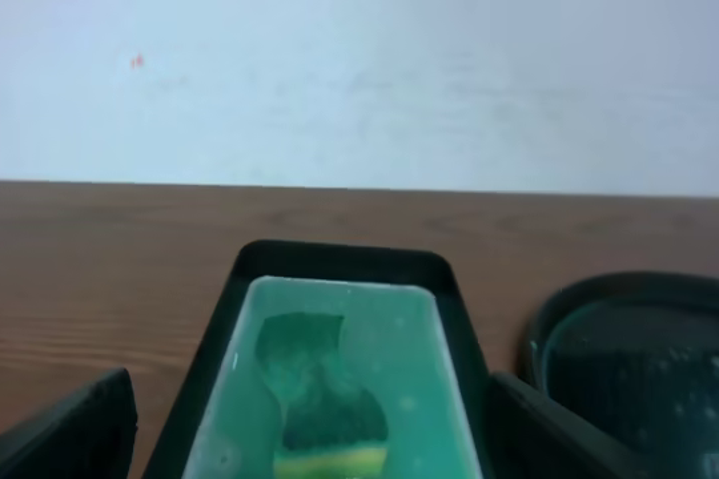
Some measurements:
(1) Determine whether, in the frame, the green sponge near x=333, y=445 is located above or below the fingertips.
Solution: Below.
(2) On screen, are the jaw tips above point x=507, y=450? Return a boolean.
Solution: True.
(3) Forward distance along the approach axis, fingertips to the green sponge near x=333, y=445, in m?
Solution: About 0.091 m.
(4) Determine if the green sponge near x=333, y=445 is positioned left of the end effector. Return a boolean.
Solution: False
